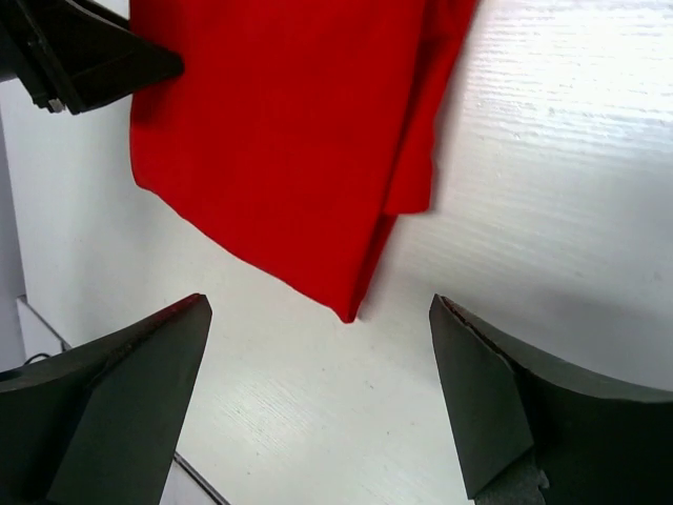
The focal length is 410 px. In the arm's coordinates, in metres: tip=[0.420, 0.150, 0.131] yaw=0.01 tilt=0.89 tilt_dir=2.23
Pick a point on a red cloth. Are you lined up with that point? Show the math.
Red cloth: at (288, 144)
Going straight down, the gripper lands at: (446, 252)
Offset right in the picture: about -0.100 m
Offset up in the picture: about 0.062 m
Picture right, in the arm's axes = (cos(yaw), sin(yaw)) = (cos(0.01), sin(0.01)) = (1.000, 0.010)
Picture up, in the arm's axes = (-sin(yaw), cos(yaw)) = (-0.010, 1.000)
Move = offset right * picture right + offset up * picture up = -0.100 * (1.000, 0.010) + 0.062 * (-0.010, 1.000) = (-0.101, 0.061) m
Target = tip + move = (0.420, 0.150) + (-0.101, 0.061) = (0.319, 0.211) m
Length of the move = sqrt((-0.101)^2 + 0.061^2) = 0.118 m
Lined up (within 0.02 m)? 0.118 >= 0.02, so no
